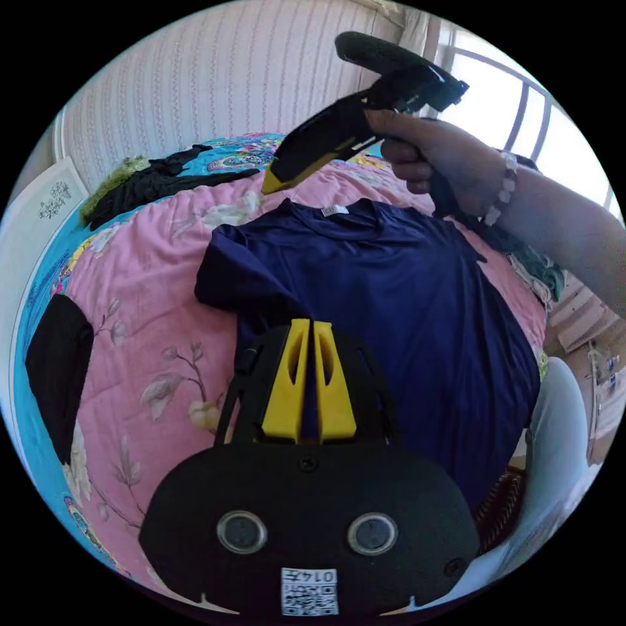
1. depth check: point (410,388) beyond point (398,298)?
No.
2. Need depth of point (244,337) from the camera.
About 0.163 m.
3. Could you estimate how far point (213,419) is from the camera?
About 0.123 m.
